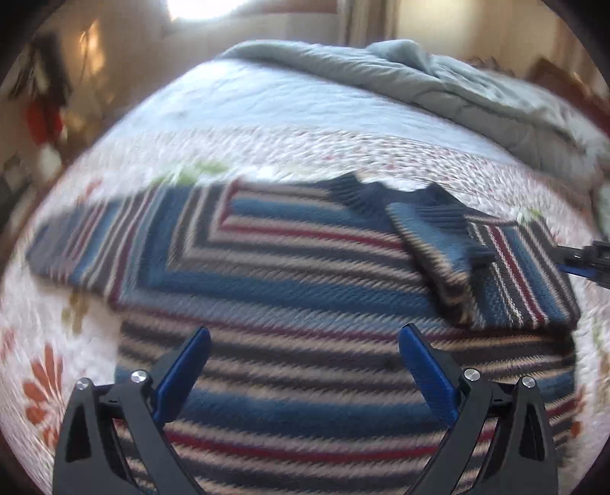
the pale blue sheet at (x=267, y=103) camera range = 51 centimetres.
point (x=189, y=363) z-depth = 9 centimetres.
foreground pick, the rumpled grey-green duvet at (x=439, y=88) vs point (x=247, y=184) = Point (x=247, y=184).
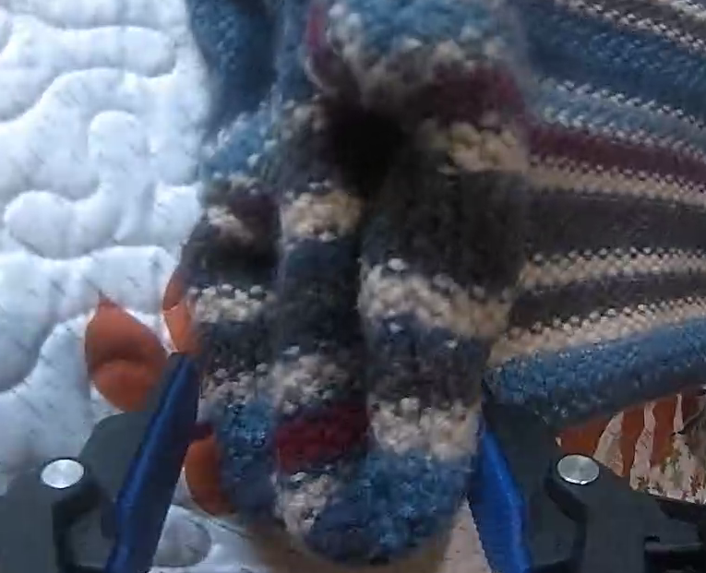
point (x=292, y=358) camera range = 10 centimetres.
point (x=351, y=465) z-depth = 10 centimetres.
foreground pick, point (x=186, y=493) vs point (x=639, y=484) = Point (x=186, y=493).
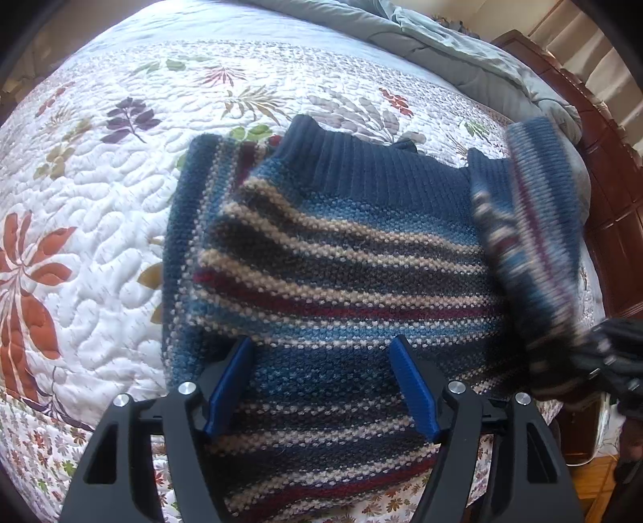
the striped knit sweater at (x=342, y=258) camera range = 14 centimetres.
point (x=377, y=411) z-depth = 11 centimetres.
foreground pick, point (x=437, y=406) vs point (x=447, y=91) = Point (x=437, y=406).
